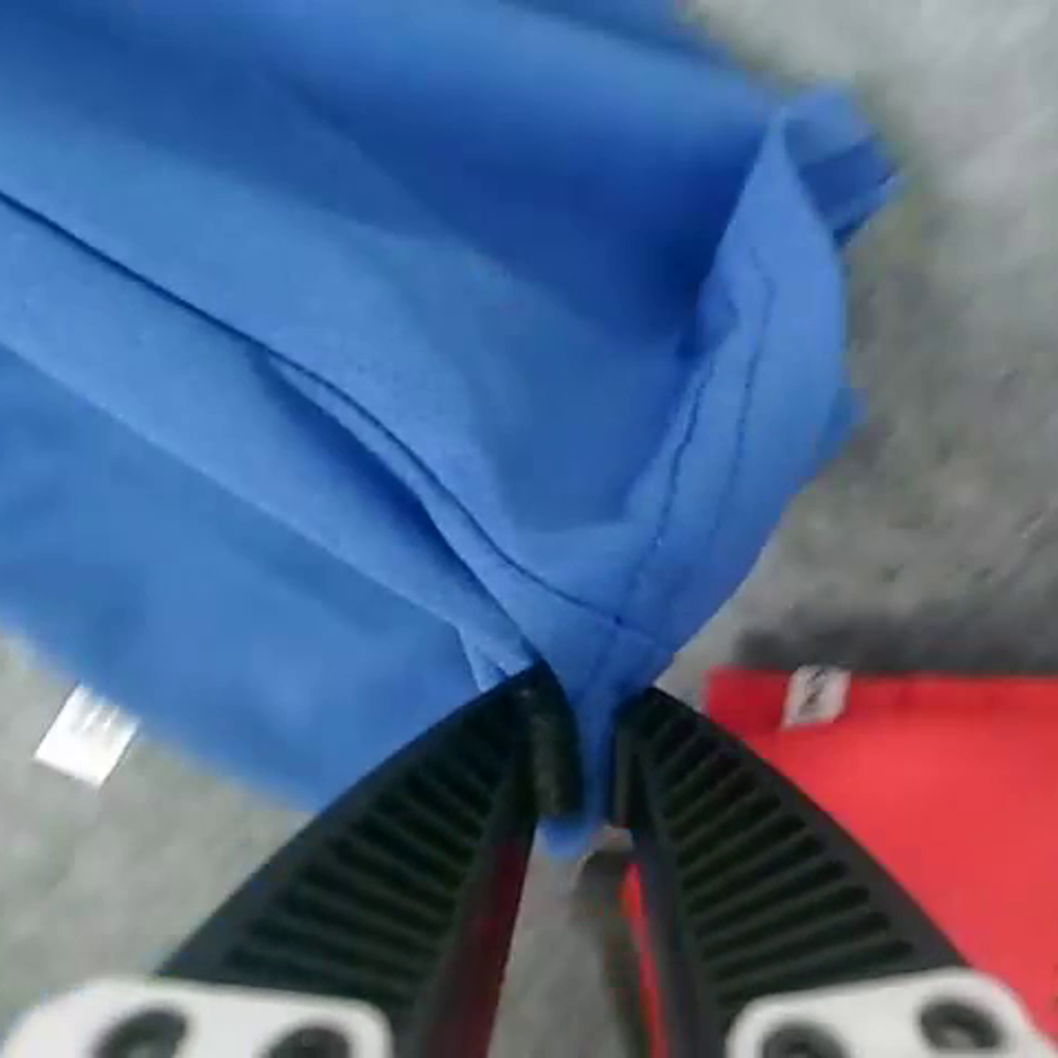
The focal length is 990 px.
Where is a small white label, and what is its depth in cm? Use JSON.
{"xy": [87, 735], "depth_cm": 21.1}
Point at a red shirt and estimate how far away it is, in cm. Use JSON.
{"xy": [1037, 818], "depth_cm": 18.1}
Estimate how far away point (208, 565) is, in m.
0.192
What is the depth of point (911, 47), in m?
0.186
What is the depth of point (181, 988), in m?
0.072
